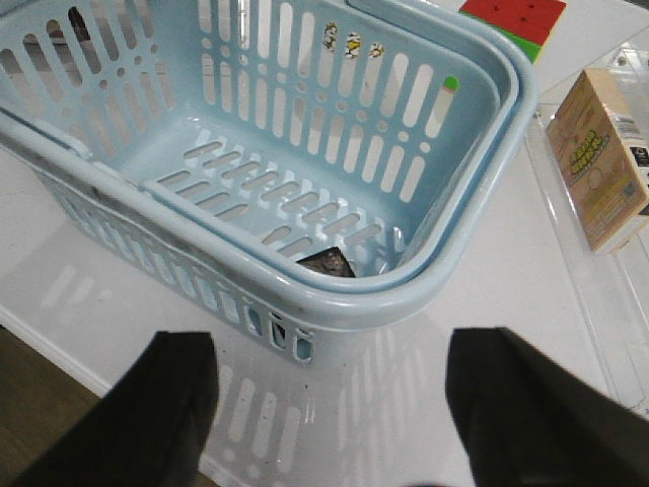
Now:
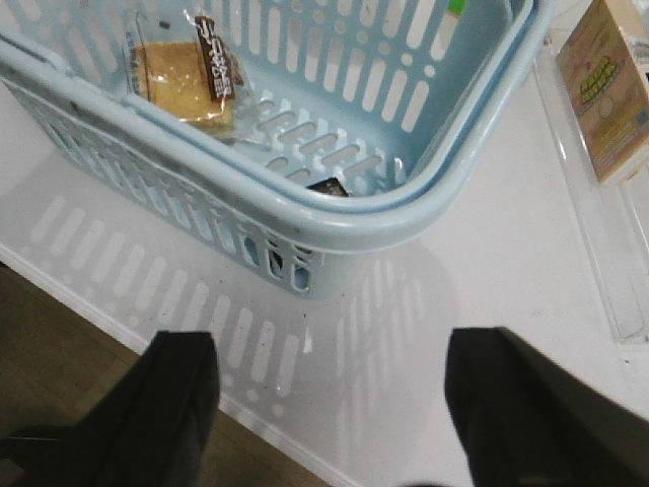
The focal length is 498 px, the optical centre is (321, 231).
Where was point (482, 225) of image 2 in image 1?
[481, 293]
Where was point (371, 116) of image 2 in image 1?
[371, 186]
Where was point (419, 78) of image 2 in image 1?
[415, 154]
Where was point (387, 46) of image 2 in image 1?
[385, 124]
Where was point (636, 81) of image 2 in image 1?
[621, 155]
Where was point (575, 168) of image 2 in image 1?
[569, 236]
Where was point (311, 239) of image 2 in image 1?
[314, 318]
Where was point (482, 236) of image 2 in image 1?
[481, 304]
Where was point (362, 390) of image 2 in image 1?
[365, 463]
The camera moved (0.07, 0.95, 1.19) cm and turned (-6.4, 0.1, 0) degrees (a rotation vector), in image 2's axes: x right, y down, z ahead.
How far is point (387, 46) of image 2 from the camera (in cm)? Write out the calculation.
Match in image 1: (385, 124)
Lens distortion: small
With the camera's turn undone = (385, 124) rotated by (6.4, -0.1, 0) degrees = (386, 64)
Parallax in y = 64 - 46 = 18 px
Pixels from centre = 64 - 231 = -167 px
Depth = (focal length * move down - pixels from centre * move ahead) / parallax = (498 * 0.95 - (-167) * 1.19) / 18 = (473.1 - (-198.73)) / 18 = 671.83 / 18 = 37.3 cm
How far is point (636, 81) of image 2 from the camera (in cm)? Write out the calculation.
Match in image 1: (621, 155)
Lens distortion: small
With the camera's turn undone = (621, 155) rotated by (6.4, -0.1, 0) degrees = (627, 97)
Parallax in y = 97 - 81 = 16 px
Pixels from centre = 97 - 231 = -134 px
Depth = (focal length * move down - pixels from centre * move ahead) / parallax = (498 * 0.95 - (-134) * 1.19) / 16 = (473.1 - (-159.46)) / 16 = 632.56 / 16 = 39.5 cm
